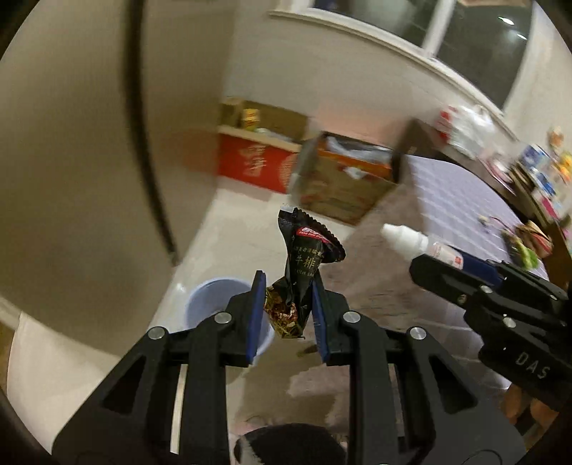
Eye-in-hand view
From this vantage point, how far off is the black wrapper at (304, 265)? Roughly is fine. Tell me briefly.
=> About 0.11 meters from the camera.
From this vantage point, how far off is the spot at pixel (343, 150)? Roughly is fine. Tell me briefly.
=> About 0.96 meters from the camera.
From this vantage point, how far off is the spot at pixel (442, 304)? Roughly is fine. Tell me briefly.
=> About 0.16 meters from the camera.
